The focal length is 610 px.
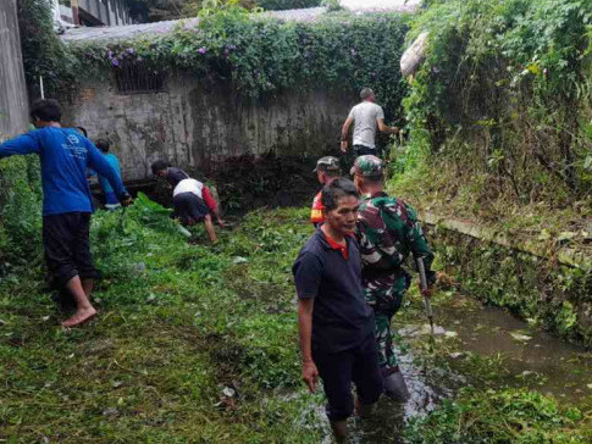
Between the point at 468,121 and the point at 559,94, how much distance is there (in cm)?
180

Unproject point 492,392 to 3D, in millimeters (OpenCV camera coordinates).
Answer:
(1413, 1224, 4329)

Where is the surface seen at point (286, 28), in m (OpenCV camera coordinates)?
(-0.20, -4.02, 12.69)

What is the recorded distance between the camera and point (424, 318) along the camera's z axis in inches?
239

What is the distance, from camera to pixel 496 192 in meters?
6.84

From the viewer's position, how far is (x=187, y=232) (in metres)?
9.69

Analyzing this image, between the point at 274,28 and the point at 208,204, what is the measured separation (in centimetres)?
456

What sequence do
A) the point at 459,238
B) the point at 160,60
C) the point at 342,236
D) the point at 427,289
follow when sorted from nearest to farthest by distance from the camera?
the point at 342,236, the point at 427,289, the point at 459,238, the point at 160,60

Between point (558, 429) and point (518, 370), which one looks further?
point (518, 370)

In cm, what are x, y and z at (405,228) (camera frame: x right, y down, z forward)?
(75, 5, 415)

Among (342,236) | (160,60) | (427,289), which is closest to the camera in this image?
(342,236)

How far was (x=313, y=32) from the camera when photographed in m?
12.9

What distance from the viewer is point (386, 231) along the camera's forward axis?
4069 mm

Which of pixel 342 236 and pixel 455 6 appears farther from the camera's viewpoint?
pixel 455 6

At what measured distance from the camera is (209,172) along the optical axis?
12.9 metres

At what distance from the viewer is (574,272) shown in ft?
16.1

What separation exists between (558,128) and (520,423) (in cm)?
313

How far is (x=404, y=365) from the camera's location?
5.03 meters

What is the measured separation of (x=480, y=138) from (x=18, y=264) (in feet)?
17.3

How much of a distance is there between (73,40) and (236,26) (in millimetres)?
3277

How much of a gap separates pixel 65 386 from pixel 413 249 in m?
2.53

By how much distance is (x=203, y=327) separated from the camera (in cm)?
557

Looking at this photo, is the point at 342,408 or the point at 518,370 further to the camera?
the point at 518,370
